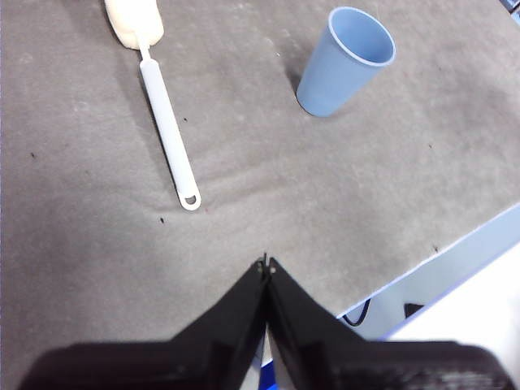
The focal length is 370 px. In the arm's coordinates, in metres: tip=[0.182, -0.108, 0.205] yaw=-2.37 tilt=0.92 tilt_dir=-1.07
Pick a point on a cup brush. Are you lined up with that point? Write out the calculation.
Cup brush: at (162, 114)
Spot straight below the gripper: (183, 344)
Offset right in the picture: about -0.047 m
Offset up in the picture: about 0.210 m
Picture right, in the arm's axes = (cos(yaw), sin(yaw)) = (cos(-2.37), sin(-2.37)) = (-0.717, -0.697)
Picture up, in the arm's axes = (-sin(yaw), cos(yaw)) = (0.697, -0.717)
Move = offset right * picture right + offset up * picture up = -0.047 * (-0.717, -0.697) + 0.210 * (0.697, -0.717) = (0.180, -0.118) m
Goal = tip + move = (0.182, -0.108) + (0.180, -0.118) = (0.362, -0.226) m
Distance to move = sqrt(0.180^2 + (-0.118)^2) = 0.215 m
Lined up (within 0.02 m)? 0.215 >= 0.02, so no
